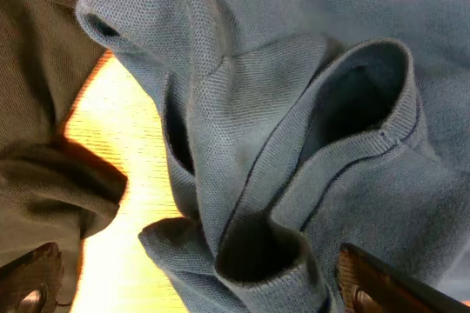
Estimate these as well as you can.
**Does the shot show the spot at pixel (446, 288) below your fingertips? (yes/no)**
yes

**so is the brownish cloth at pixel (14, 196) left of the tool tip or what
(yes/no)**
yes

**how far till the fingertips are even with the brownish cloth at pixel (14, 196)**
4.7cm

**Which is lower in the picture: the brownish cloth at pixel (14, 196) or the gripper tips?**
the gripper tips

